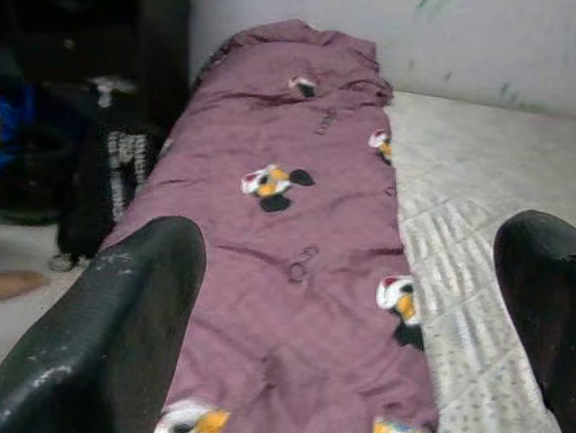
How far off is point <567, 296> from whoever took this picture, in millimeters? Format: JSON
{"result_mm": 71}
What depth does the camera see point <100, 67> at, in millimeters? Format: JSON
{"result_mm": 1045}
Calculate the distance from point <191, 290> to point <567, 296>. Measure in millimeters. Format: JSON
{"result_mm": 70}
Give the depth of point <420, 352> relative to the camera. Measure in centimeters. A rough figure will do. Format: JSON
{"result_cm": 53}
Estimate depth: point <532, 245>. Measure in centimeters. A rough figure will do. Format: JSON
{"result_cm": 9}
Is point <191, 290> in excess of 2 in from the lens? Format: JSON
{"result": true}
